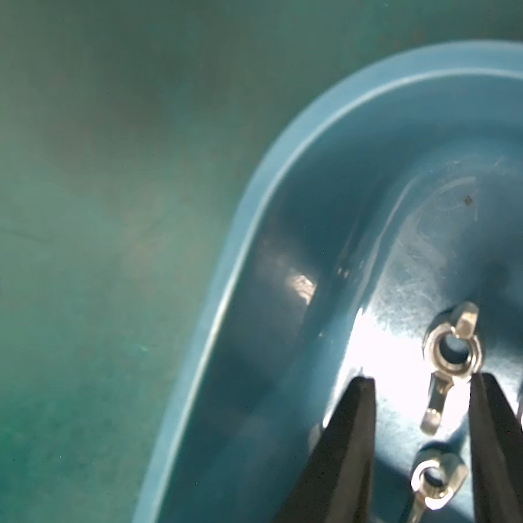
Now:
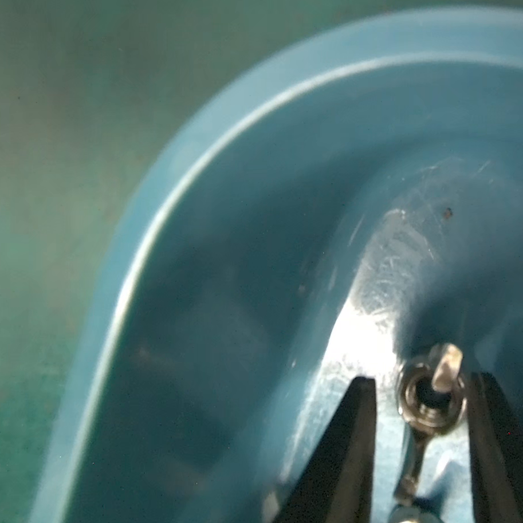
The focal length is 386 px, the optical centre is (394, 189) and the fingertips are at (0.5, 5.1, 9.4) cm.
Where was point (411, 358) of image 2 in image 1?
[435, 317]
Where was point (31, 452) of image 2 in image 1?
[110, 401]
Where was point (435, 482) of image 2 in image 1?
[453, 430]
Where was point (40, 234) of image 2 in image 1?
[125, 217]
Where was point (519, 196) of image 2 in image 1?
out of view
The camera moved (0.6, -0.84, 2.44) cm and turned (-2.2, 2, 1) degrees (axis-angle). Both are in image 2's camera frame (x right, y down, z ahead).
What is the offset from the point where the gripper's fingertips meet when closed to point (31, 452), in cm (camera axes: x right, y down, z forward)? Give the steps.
In image 1: (110, 401)
Lens distortion: small
With the camera's turn undone = (110, 401) rotated by (2.2, -2, -1) degrees = (99, 392)
Shift in x = 99 − 31 = 68 px
Pixels from centre = 99 − 394 = -295 px
Depth = (focal length × move right − pixels from centre × move ahead) / shift = (386 × 0.6 − (-295) × 2.44) / 68 = (231.6 − (-719.8)) / 68 = 951.4 / 68 = 14.0 cm
Right of the camera ≈ -13.2 cm
Down from the camera ≈ 8.9 cm
Offset = (right, down, depth) − fingertips = (-13.2, 8.9, 14.0) − (0.5, 5.1, 9.4) = (-13.7, 3.8, 4.6) cm
Would the fingertips close on that exact spot? no
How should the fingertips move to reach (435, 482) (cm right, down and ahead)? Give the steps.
In image 1: (453, 430)
Lens distortion: small
With the camera's turn undone = (453, 430) rotated by (2.2, -2, -1) degrees = (442, 408)
Shift in y = 408 − 482 = -74 px
Pixels from centre = 408 − 189 = 219 px
Depth = (focal length × move down − pixels from centre × move ahead) / shift = (386 × (-0.84) − 219 × 2.44) / (-74) = (-324.24 − 534.36) / (-74) = -858.6 / (-74) = 11.6 cm
Right of the camera ≈ 1.2 cm
Down from the camera ≈ 8.2 cm
Offset = (right, down, depth) − fingertips = (1.2, 8.2, 11.6) − (0.5, 5.1, 9.4) = (0.7, 3.1, 2.2) cm
Would the fingertips close on that exact spot? no
